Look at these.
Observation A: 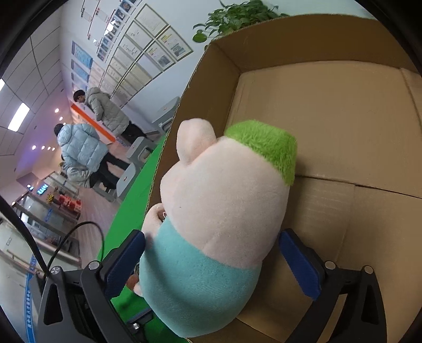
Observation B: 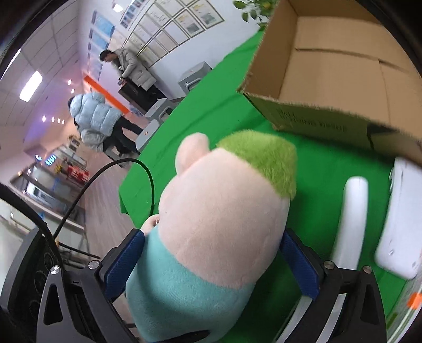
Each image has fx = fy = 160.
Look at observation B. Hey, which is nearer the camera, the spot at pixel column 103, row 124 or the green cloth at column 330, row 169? the green cloth at column 330, row 169
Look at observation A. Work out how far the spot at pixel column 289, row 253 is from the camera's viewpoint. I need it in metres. 0.093 m
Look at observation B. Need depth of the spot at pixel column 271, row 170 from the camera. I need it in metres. 0.097 m
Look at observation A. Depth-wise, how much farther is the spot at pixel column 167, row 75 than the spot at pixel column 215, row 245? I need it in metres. 1.381 m
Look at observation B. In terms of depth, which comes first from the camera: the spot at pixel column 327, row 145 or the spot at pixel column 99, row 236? the spot at pixel column 327, row 145
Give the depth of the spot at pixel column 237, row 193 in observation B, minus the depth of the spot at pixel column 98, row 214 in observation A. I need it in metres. -3.405 m
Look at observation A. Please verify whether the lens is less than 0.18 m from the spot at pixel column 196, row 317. yep
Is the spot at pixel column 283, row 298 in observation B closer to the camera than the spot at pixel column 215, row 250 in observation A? nope
